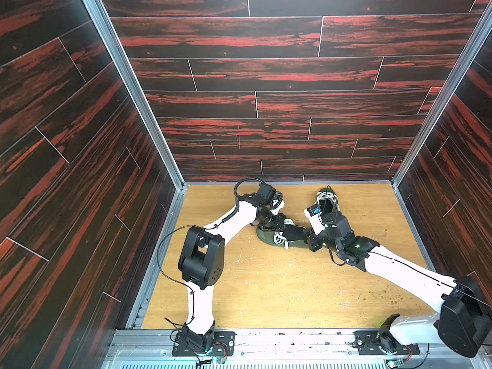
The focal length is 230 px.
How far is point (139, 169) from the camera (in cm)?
91.2
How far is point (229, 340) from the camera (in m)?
0.753
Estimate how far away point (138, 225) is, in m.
0.904
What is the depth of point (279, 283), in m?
0.886
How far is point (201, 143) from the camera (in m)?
1.047
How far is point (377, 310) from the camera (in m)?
0.826
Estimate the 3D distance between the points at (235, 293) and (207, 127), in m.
0.706
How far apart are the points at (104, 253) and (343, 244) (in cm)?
75.4
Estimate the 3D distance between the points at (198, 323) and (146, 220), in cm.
55.1
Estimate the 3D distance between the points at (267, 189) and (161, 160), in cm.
64.2
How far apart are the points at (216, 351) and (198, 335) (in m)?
0.148
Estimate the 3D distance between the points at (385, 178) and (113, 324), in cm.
136.4
